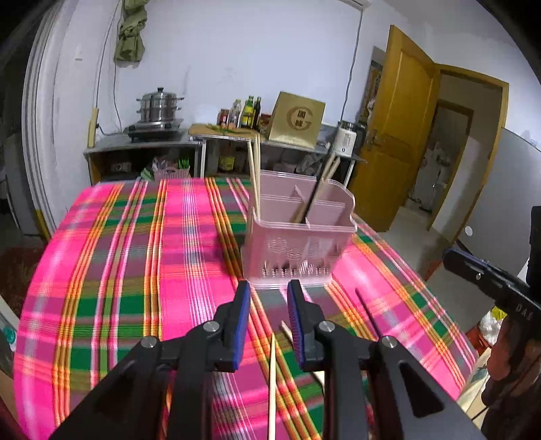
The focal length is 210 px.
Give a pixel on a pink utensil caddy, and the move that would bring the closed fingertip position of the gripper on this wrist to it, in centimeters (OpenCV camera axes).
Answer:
[297, 237], offset (3.7, -2.9, 12.7)

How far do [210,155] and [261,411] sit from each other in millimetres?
1456

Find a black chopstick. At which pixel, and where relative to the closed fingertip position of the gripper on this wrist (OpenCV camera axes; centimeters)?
(369, 314), offset (16.1, 9.5, 15.2)

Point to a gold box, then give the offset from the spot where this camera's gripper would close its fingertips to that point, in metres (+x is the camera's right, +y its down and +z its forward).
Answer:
[297,118], offset (0.172, -0.692, 0.932)

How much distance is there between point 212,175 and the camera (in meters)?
1.45

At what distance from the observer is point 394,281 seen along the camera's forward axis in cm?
35.6

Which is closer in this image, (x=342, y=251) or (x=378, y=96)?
(x=342, y=251)

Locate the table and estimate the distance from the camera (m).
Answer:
[135, 270], 0.267 m

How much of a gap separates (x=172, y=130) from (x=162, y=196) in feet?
2.33

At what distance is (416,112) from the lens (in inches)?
48.59

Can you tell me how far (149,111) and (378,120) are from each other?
154.9 centimetres

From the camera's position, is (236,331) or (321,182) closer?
(236,331)

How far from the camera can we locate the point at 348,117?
1543 millimetres

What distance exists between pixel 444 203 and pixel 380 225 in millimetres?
1398

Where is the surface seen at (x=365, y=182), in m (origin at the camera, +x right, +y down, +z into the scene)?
(0.788, -0.407, 1.520)

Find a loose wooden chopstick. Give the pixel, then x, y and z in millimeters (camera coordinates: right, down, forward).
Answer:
(271,382), at (5, 165, 185)

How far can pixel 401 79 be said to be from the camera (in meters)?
1.02

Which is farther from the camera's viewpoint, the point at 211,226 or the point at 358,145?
the point at 358,145

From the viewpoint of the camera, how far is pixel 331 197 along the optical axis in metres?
0.33

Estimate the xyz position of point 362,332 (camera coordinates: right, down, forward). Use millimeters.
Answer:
(138, 144, 255)

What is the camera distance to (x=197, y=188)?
522 mm

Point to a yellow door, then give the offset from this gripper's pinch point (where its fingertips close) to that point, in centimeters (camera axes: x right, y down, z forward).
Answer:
(399, 128), offset (108.8, -89.3, 117.2)

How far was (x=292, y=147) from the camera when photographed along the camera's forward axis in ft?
3.76
